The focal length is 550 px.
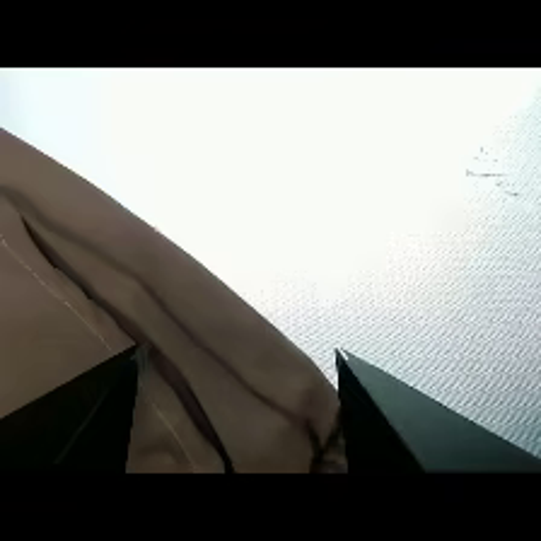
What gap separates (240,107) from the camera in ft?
0.56

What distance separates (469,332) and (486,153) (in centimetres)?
5.5

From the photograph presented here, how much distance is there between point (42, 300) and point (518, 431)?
15.7 cm

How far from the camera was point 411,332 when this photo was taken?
0.17 m

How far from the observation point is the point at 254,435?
0.17 m

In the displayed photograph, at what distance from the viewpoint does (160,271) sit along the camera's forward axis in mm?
176

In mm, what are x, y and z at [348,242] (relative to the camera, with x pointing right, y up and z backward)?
(36, 18, -174)

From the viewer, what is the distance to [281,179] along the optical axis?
0.564 ft

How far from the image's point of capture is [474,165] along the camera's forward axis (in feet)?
0.55

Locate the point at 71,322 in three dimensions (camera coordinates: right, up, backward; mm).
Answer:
(-54, -7, -183)

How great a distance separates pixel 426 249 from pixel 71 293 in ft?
0.38

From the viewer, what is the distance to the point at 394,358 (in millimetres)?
177

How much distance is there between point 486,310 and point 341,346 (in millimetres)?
46

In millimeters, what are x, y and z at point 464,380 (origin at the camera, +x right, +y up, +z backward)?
(72, -25, -174)

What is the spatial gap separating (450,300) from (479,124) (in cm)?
5.3

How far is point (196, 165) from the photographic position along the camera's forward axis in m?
0.17

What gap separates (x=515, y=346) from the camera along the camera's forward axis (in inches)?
6.74

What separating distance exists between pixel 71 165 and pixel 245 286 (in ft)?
0.22
